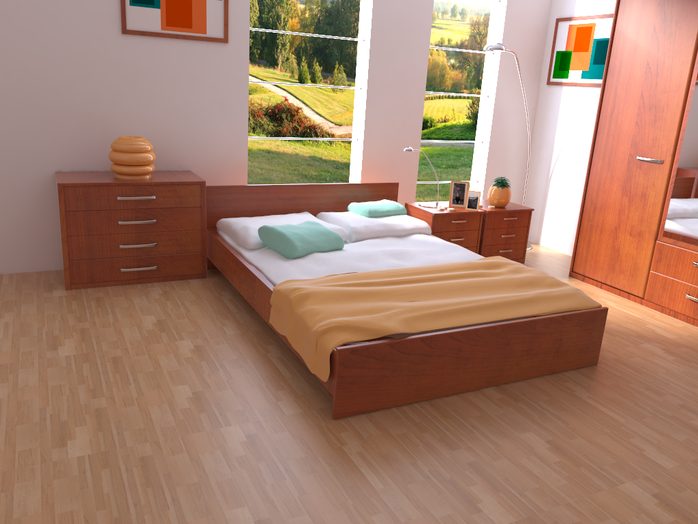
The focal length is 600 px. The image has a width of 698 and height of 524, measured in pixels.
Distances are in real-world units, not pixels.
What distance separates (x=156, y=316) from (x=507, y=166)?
3.31 meters

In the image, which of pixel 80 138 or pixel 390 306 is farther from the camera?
pixel 80 138

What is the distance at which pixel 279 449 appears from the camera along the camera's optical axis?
212 cm

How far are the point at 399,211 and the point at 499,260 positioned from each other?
0.93 m

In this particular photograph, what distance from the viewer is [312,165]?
6.62 metres

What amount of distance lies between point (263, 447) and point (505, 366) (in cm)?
114

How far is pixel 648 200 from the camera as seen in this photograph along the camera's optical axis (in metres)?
3.77

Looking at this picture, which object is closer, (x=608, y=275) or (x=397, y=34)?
(x=608, y=275)

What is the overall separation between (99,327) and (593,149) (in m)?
3.30

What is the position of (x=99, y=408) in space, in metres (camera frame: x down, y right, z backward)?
(0.56, -0.95, -2.30)

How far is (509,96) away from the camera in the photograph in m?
5.02

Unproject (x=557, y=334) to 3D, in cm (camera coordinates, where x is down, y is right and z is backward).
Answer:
(33, 95, -276)

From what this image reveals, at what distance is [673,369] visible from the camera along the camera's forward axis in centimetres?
296

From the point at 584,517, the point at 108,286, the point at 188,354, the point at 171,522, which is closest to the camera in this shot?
the point at 171,522

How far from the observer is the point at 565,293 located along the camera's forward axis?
2927 millimetres

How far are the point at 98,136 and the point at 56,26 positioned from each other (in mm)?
641

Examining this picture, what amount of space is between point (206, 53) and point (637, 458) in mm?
3274

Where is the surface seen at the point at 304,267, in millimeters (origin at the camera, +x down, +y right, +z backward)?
(30, -231, -3126)

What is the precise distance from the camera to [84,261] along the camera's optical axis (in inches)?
137

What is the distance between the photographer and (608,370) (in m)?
2.90

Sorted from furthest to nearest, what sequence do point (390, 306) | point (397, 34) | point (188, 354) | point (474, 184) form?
point (474, 184) > point (397, 34) > point (188, 354) > point (390, 306)

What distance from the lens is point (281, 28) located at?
609 centimetres

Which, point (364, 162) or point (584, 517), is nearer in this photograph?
point (584, 517)
